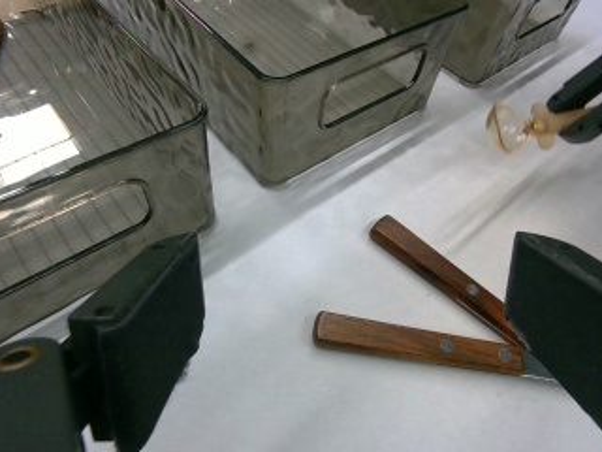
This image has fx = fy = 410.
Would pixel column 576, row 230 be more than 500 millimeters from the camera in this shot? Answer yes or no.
no
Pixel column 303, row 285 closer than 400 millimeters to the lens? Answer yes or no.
yes
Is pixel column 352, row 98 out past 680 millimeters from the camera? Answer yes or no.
no
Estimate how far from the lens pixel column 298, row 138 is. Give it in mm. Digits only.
221
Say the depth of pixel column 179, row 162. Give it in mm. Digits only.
173
